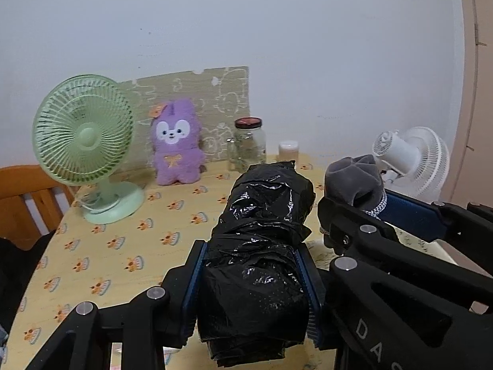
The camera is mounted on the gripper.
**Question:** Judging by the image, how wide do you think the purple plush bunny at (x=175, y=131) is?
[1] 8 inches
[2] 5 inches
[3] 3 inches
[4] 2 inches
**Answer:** 2

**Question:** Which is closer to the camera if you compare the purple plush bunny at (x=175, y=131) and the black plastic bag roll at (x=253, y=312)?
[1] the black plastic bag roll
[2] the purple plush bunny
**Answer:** 1

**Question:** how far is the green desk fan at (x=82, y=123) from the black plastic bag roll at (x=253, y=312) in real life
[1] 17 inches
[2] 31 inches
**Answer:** 1

